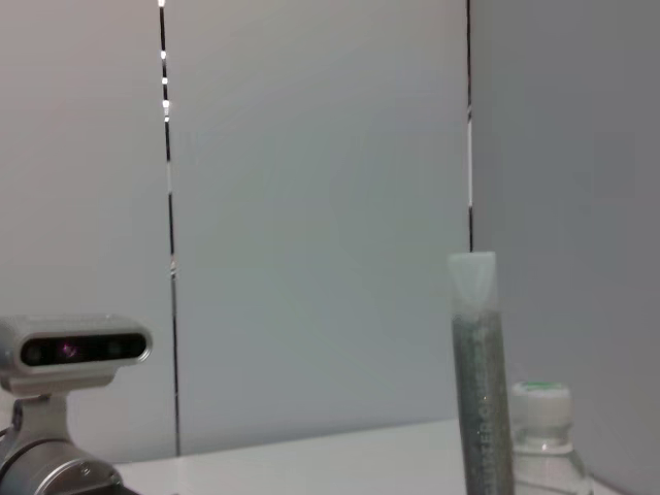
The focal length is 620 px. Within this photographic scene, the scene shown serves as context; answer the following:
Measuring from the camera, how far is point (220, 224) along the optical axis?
78.9 cm

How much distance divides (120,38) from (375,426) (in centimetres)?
59.0

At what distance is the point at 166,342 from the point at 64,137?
273 mm

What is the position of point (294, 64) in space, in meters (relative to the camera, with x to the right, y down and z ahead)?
(-0.054, -0.237, 0.801)

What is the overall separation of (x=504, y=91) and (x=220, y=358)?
492mm

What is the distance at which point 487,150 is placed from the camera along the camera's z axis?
32.62 inches

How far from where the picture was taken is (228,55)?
2.562ft

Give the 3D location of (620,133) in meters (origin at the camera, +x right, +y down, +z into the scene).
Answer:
(0.274, -0.112, 0.611)

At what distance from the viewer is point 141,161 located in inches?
29.98

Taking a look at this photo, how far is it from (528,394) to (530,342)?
1.444 ft

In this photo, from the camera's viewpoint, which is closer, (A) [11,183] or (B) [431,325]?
(A) [11,183]

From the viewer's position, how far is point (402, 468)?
27.84 inches

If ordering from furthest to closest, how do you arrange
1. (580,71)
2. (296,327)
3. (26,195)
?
(296,327) → (26,195) → (580,71)

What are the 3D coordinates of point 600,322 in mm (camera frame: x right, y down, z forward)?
(271, 75, 647)

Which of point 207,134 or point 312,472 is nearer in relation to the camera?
point 312,472

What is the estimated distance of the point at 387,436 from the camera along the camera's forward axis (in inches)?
31.97

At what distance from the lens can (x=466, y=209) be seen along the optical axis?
868 mm

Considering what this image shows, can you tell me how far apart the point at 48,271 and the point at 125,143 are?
0.577 feet

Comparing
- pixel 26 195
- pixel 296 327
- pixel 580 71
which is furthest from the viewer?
pixel 296 327

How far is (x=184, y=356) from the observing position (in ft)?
2.585

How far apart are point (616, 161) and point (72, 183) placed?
59.9 centimetres

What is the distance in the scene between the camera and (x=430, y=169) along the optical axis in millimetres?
853

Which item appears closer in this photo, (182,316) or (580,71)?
(580,71)
